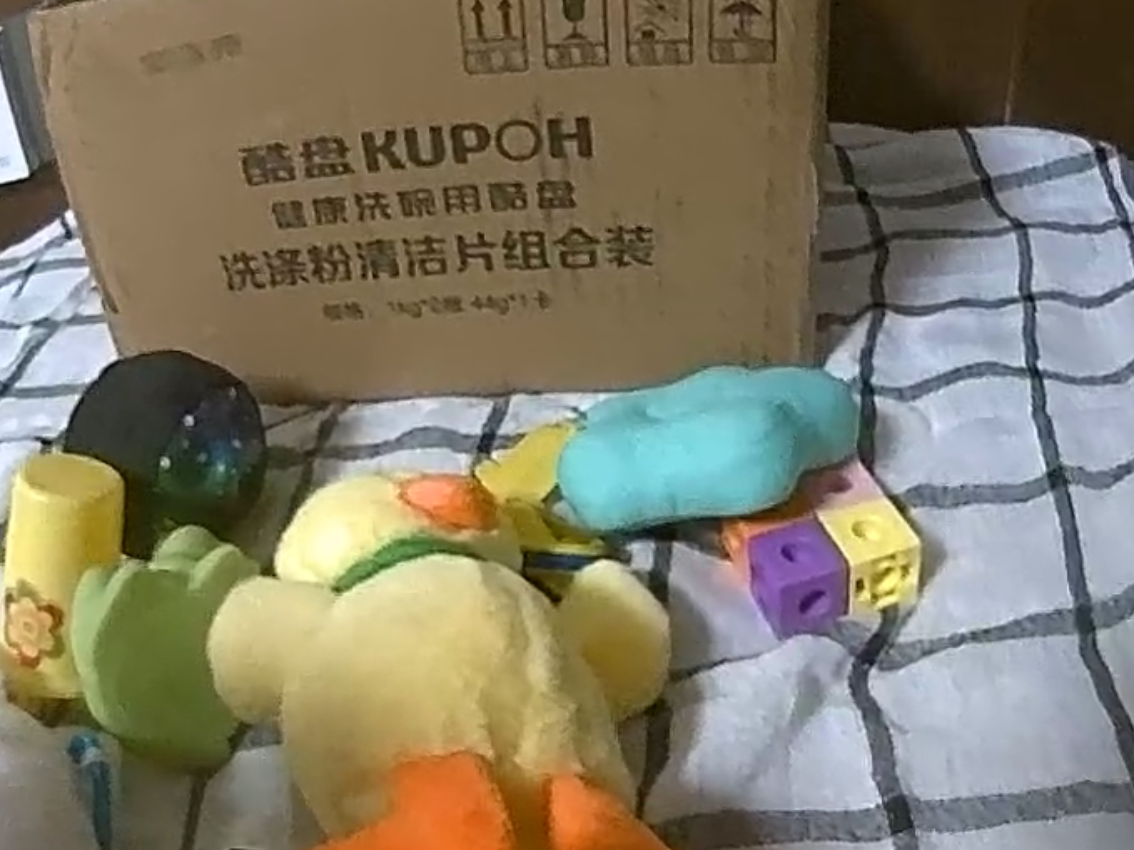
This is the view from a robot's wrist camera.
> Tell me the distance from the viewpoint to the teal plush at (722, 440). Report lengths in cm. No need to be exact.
24 cm
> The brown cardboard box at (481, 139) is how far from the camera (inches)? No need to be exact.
10 in
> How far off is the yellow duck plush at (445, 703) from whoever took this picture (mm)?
170 mm
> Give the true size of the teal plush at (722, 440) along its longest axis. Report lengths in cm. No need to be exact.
8 cm
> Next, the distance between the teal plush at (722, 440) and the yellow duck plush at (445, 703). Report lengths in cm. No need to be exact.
10 cm
